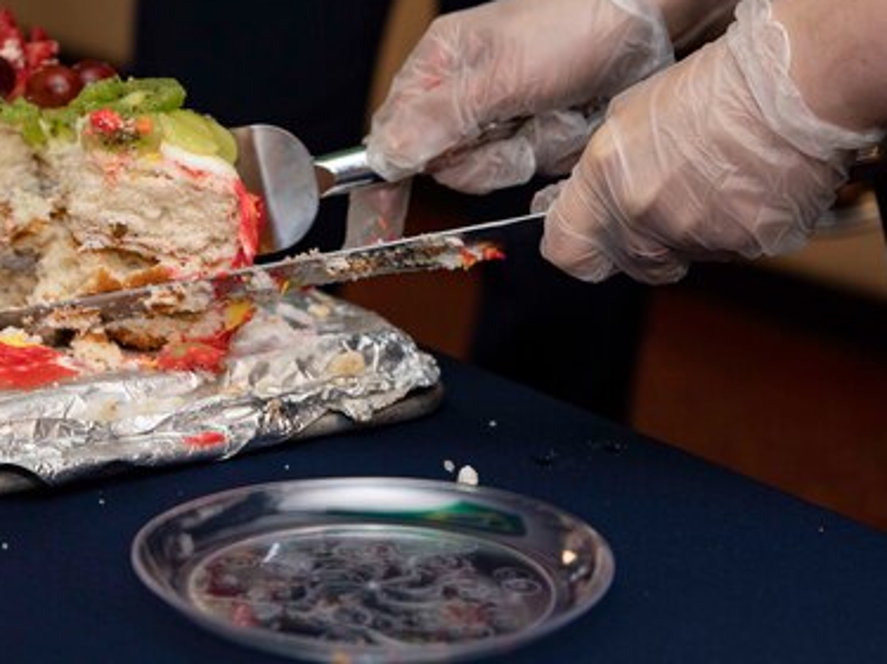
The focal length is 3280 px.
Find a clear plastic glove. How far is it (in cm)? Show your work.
Location: (703, 161)
Edges: (559, 265), (798, 93)
Apparent span = √((798 − 559)² + (265 − 93)²) = 294 px
Real span ≈ 11.3 cm
Depth = focal length × real span ÷ apparent span = 3280 × 11.3 ÷ 294 = 126.1 cm
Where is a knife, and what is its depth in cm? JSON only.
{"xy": [268, 280], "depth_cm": 128.2}
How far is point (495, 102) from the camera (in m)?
1.38
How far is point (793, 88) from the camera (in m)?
1.22
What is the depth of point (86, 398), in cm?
126.2
